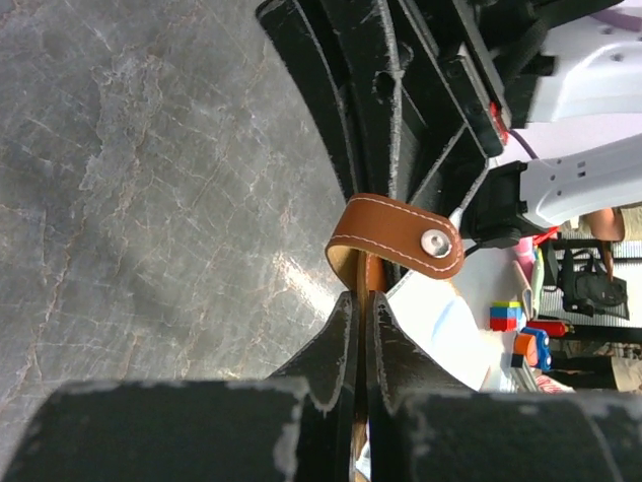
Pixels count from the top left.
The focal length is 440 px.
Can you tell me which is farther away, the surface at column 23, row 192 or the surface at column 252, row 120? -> That would be the surface at column 252, row 120.
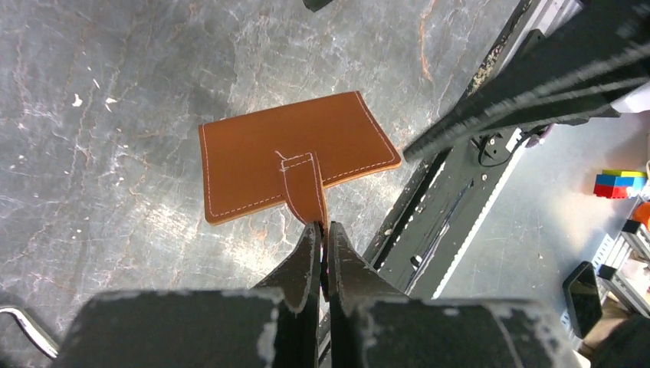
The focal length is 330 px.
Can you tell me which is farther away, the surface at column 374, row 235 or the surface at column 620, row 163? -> That would be the surface at column 620, row 163.
